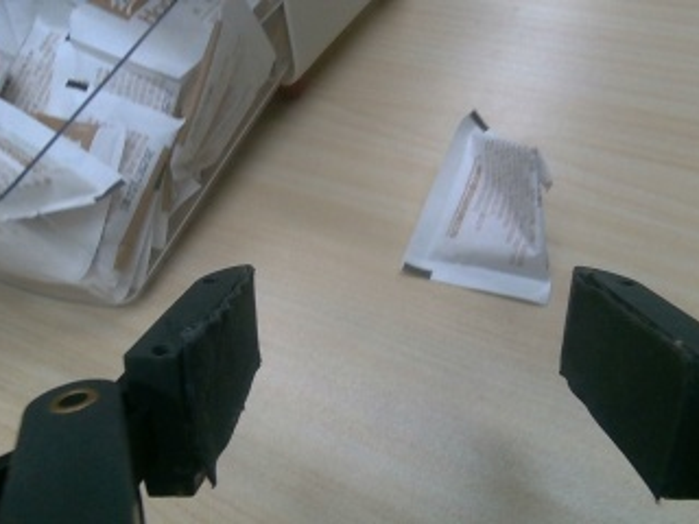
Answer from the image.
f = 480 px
<question>the depth at the surface at (619, 267) in centimetres?</question>
<answer>15.8</answer>
<question>Relative to the camera, is the surface at (101, 219) farther off than the surface at (219, 256)? Write 1 for yes and 0 for no.</question>
<answer>0</answer>
<question>Depth estimate for the surface at (518, 219), please. Measure in centimetres.</question>
<answer>15.6</answer>
<question>Please tell me the depth of the surface at (206, 94) as seen from the camera. Measure in centimetres.</question>
<answer>15.8</answer>
